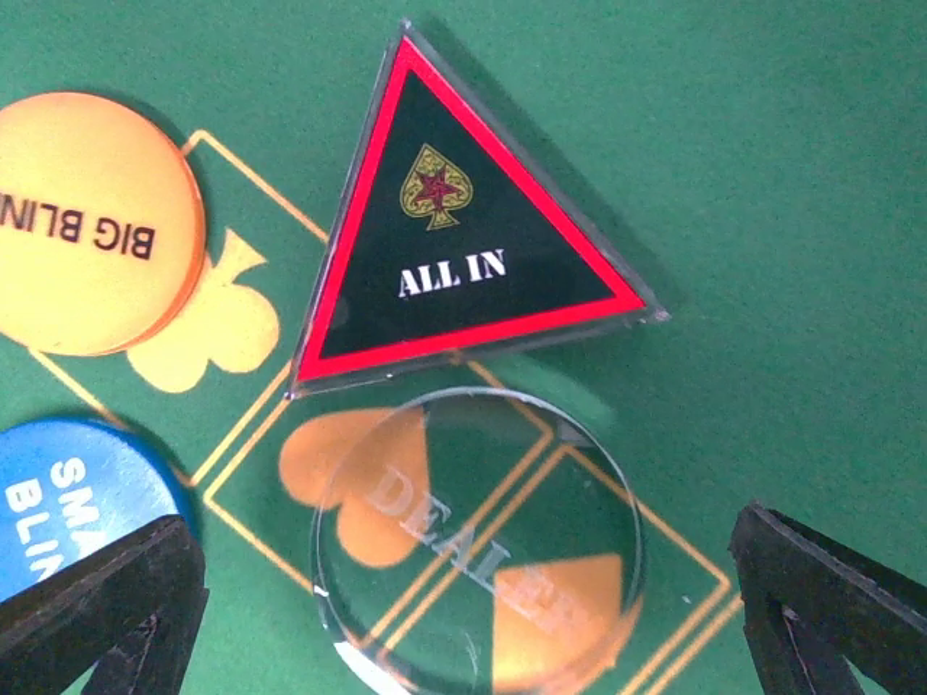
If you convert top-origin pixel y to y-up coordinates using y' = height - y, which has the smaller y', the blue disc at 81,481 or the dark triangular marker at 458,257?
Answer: the blue disc
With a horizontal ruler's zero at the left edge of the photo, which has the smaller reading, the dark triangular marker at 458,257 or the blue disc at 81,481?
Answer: the blue disc
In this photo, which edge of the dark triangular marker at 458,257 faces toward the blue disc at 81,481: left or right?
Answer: left
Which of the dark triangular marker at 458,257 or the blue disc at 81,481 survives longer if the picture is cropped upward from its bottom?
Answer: the dark triangular marker
